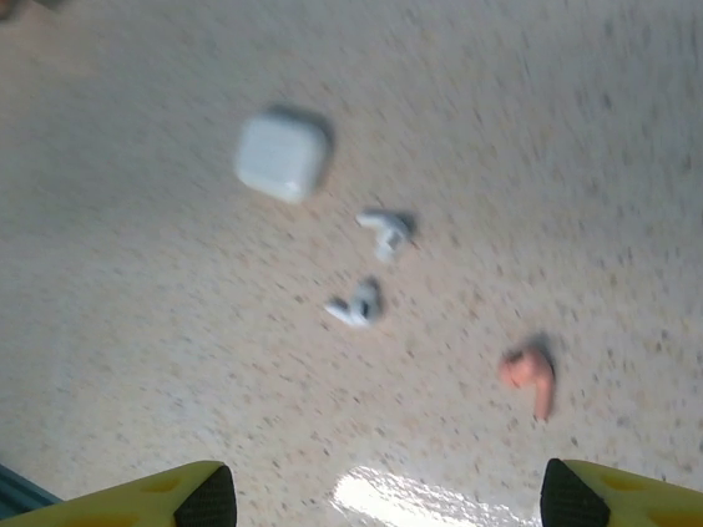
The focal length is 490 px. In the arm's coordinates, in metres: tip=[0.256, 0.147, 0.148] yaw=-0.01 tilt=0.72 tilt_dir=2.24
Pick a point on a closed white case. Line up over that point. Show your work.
Closed white case: pixel (279, 156)
Where the gripper would land: (538, 405)
Gap right in the image: about -0.127 m
Gap up in the image: about 0.129 m
Image right, in the arm's axes = (cos(yaw), sin(yaw)) = (cos(-0.01), sin(-0.01)) = (1.000, -0.010)
Image up, in the arm's axes = (-sin(yaw), cos(yaw)) = (0.010, 1.000)
Move = gap right * image right + gap up * image up = -0.127 * (1.000, -0.010) + 0.129 * (0.010, 1.000) = (-0.126, 0.130) m
New position = tip + move = (0.256, 0.147) + (-0.126, 0.130) = (0.130, 0.277) m
Distance to move = sqrt((-0.126)^2 + 0.130^2) = 0.181 m
Lined up to begin with (within 0.02 m)? 0.181 >= 0.02, so no
